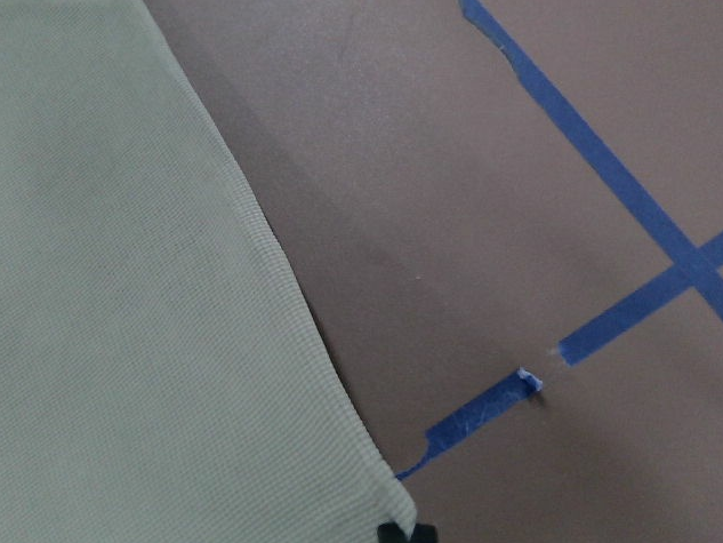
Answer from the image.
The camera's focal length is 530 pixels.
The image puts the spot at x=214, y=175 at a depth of 0.24 meters.
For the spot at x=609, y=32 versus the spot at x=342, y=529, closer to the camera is the spot at x=342, y=529.
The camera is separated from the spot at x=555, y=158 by 0.21 meters.
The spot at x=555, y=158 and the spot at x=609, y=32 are 0.06 meters apart.
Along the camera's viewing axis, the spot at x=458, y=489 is 0.19 meters out.
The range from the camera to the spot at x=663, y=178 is 0.20 meters.
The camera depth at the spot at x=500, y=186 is 0.22 meters.
